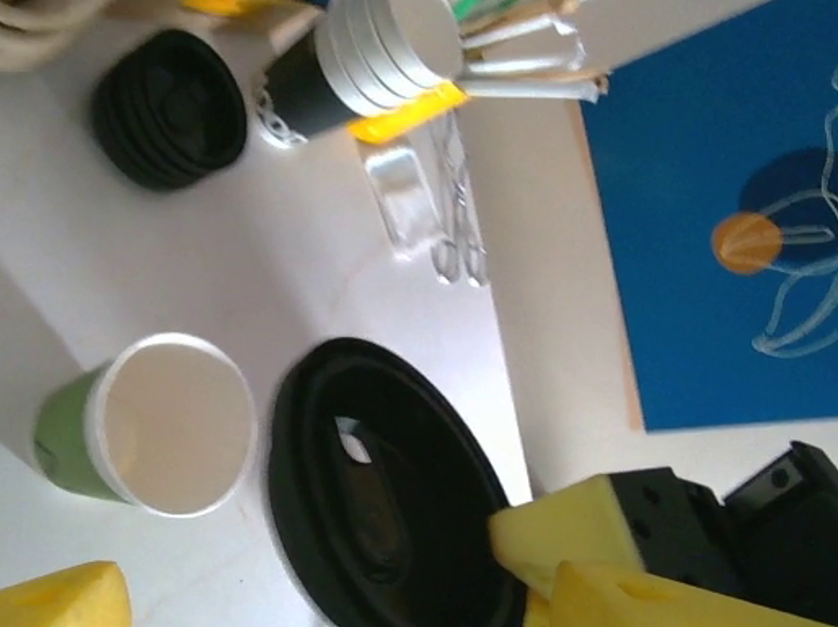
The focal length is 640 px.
1. What left-right shift would put the TCP in line with the green paper cup in millimetres?
Left: 107 millimetres.
2. Going 130 millimetres along the direction the fingers point: short of the green paper cup still? (yes/no)
Yes.
